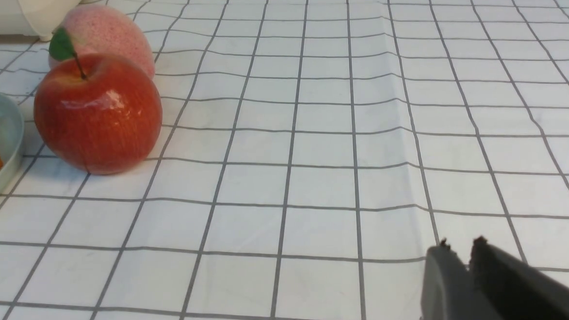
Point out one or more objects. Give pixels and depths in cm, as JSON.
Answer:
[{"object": "red apple", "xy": [97, 116], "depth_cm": 27.4}]

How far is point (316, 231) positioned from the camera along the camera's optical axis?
27.2cm

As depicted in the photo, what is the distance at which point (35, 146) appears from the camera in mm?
343

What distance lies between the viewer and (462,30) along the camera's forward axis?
45.2cm

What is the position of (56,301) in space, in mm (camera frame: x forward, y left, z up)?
(243, 125, -78)

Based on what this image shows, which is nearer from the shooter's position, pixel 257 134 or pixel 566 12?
pixel 257 134

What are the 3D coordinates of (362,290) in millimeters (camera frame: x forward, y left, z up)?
(240, -43, -72)

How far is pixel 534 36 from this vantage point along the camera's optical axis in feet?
1.43

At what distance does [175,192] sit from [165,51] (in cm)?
19.7

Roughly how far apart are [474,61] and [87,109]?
13.03 inches

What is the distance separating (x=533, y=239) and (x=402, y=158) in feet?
0.32

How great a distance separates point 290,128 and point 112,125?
13.3 centimetres

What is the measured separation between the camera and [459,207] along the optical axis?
0.924 ft

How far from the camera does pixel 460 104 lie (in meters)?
0.36

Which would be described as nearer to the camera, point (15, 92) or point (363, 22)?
point (15, 92)

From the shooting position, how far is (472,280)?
9.0 cm

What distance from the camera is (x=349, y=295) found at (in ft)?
0.78

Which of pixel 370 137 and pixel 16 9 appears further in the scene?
pixel 16 9
